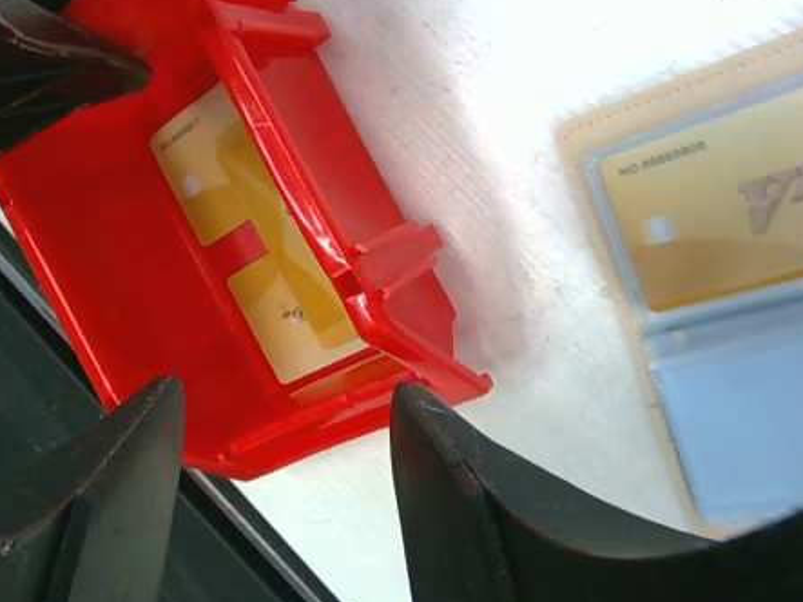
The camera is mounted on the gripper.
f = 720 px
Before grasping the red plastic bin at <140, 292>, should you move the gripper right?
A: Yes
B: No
B
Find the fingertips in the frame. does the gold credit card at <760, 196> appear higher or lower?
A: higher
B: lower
A
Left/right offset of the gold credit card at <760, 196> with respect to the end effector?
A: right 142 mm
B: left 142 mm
A
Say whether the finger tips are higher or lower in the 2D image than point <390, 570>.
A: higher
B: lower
A
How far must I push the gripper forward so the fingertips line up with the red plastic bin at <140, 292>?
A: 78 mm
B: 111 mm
B
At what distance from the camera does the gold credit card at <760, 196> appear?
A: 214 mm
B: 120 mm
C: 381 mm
A
